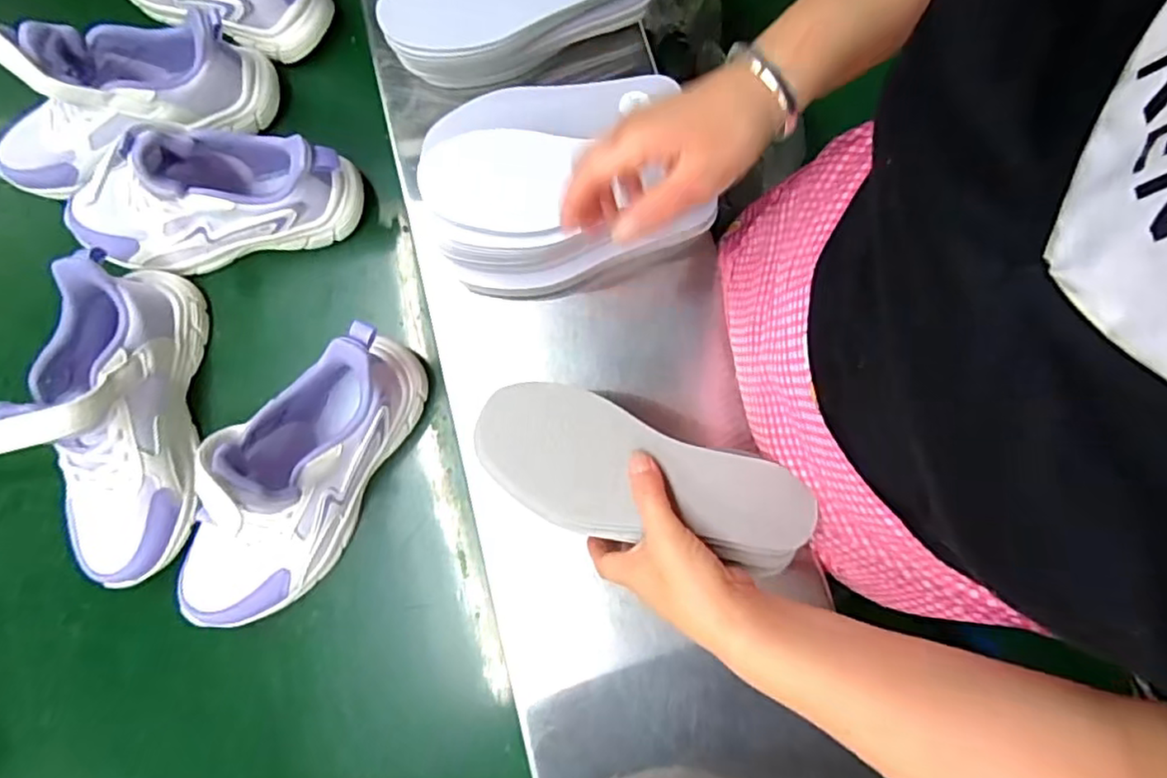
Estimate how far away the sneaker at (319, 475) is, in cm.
45.4
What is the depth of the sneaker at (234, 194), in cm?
50.1
